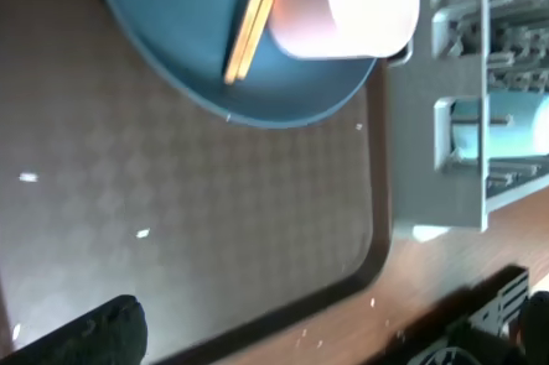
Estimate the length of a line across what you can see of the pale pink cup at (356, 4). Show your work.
Actual size ≈ 9.3 cm
Edges: (274, 4), (419, 4)
Size in the image = 419 - 274 = 145 px
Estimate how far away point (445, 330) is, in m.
0.454
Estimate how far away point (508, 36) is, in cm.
49.1
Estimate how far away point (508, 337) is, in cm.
54.8
